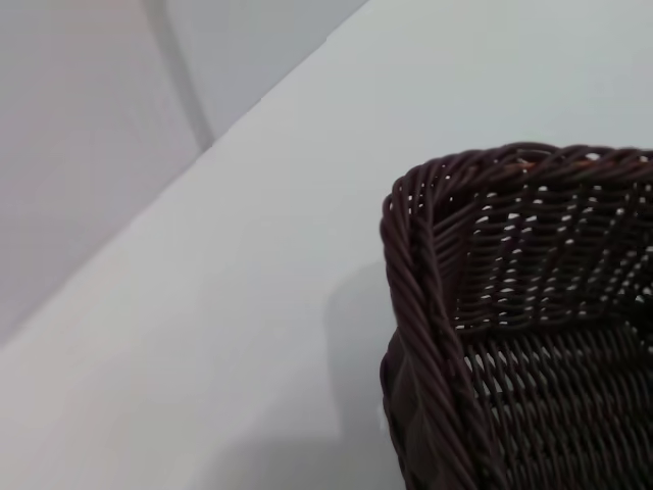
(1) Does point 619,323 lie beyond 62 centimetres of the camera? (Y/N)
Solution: N
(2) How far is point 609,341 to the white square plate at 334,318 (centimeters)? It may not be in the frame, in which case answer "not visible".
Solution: not visible
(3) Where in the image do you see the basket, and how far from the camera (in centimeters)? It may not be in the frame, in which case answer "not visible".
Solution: 510,338, 35.4 centimetres
